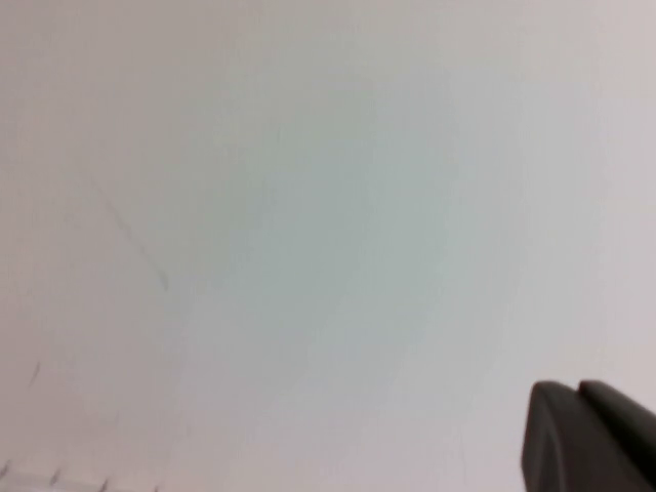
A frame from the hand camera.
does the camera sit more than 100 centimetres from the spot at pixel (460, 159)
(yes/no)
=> no
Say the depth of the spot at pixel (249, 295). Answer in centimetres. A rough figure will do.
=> roughly 57 centimetres
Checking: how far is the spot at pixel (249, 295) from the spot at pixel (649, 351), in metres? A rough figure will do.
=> roughly 0.36 metres
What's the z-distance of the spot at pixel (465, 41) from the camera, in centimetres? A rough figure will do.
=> roughly 52 centimetres
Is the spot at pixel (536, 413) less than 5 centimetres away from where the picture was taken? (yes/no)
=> no
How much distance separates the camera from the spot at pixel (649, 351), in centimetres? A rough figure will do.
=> roughly 56 centimetres
